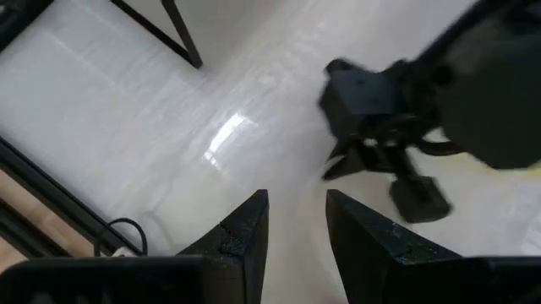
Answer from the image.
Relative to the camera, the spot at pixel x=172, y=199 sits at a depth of 34.7cm.
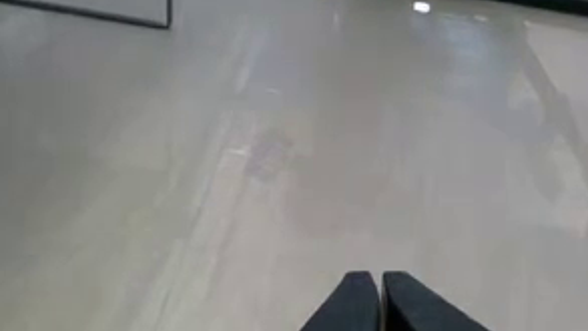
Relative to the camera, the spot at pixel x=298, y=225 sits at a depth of 34.3cm.
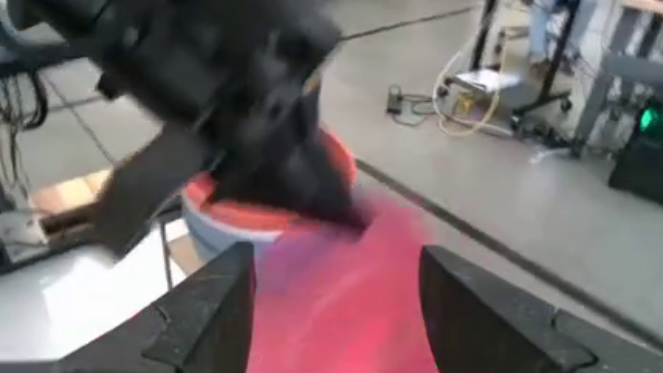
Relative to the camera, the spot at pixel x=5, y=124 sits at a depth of 154.1cm.
